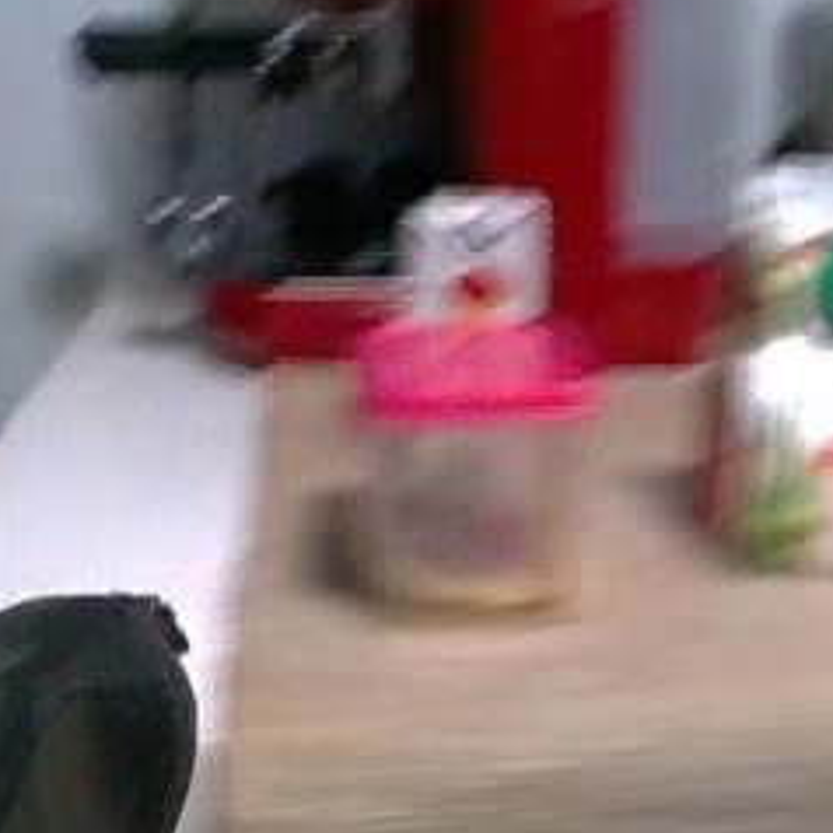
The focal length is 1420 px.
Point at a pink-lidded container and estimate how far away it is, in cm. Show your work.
Position in the image: (474, 407)
Opposite edges: (376, 467), (582, 467)
Size in pixels = 582 - 376 = 206 px
Real size: about 5.4 cm
Distance from the camera = focal length * real size / size in pixels = 1420 * 5.4 / 206 = 37.2 cm
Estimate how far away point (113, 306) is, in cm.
78.8
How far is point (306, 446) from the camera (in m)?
0.541
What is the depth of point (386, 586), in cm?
39.2
